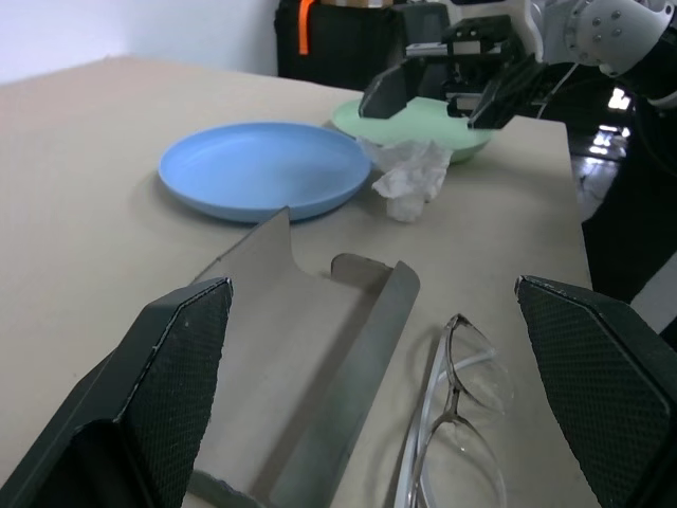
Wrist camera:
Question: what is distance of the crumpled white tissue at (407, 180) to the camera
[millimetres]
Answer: approximately 351mm

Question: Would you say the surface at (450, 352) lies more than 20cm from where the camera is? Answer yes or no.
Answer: yes

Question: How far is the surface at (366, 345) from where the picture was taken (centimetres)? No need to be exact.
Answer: approximately 21cm

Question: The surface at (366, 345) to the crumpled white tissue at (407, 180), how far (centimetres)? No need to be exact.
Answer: approximately 18cm

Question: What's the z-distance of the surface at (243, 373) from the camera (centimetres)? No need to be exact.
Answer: approximately 23cm

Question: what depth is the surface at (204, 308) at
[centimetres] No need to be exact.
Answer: approximately 9cm

